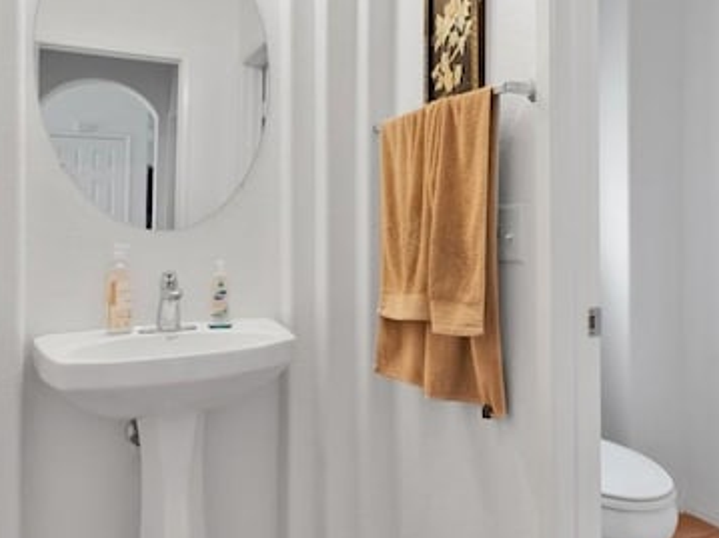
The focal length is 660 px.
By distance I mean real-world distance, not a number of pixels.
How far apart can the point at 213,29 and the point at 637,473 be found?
1.76 m

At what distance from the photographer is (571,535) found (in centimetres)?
129

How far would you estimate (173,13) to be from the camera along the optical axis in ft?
6.28

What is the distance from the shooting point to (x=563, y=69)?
49.5 inches

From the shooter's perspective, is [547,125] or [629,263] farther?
[629,263]

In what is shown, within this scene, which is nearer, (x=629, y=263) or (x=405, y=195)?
(x=405, y=195)

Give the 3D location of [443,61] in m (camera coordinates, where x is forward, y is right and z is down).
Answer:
(1.62, 0.21, -0.53)

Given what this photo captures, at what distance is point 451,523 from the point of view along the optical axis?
1666 millimetres

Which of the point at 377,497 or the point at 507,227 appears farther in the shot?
the point at 377,497

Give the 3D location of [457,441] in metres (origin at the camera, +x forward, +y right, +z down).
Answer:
(1.64, 0.25, 0.42)

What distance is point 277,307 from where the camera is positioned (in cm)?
204

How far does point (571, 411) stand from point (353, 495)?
910 mm

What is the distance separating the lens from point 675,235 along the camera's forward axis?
244 cm

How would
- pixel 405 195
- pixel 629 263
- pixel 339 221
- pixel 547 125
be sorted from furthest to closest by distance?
pixel 629 263, pixel 339 221, pixel 405 195, pixel 547 125

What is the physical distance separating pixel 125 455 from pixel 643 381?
5.80 ft

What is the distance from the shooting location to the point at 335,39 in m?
1.89

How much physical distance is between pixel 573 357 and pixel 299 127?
3.58 feet

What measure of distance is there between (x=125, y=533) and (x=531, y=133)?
1523mm

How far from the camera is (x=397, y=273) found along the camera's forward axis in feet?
5.48

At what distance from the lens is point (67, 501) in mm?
1854

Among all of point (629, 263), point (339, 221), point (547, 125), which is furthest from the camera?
point (629, 263)

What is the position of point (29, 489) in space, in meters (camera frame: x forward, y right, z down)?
(1.81, -0.83, 0.55)

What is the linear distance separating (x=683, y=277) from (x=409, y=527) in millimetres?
1419
